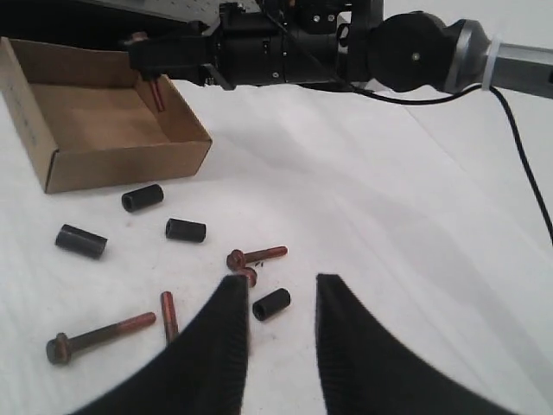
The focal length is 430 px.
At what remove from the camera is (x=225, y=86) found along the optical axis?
0.384 meters

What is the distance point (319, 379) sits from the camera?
14.00 inches

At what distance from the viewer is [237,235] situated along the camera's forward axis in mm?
425

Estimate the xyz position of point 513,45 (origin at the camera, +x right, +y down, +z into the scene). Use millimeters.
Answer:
(177, -107, 322)

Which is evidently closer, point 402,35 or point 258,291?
point 402,35

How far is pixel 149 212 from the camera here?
394 mm

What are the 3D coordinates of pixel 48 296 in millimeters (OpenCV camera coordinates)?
(-159, 75, 300)

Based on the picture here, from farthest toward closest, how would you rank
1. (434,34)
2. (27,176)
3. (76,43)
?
(76,43), (27,176), (434,34)

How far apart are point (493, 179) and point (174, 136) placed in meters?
0.601

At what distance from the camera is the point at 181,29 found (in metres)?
0.357

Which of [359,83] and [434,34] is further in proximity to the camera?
[359,83]

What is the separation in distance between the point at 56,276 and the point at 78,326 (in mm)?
43

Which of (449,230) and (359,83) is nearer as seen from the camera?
(359,83)

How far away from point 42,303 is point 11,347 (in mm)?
34

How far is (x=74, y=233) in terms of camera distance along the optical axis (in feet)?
1.068

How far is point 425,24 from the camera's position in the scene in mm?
318

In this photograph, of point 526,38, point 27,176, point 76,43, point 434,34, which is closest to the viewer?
point 434,34

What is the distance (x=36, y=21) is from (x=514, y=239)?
75.5 centimetres

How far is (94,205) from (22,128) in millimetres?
93

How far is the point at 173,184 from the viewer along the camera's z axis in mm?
433

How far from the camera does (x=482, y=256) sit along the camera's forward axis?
0.628 meters

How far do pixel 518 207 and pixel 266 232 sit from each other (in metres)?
0.536

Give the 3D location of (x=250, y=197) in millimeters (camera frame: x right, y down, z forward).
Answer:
(-30, 9, 476)
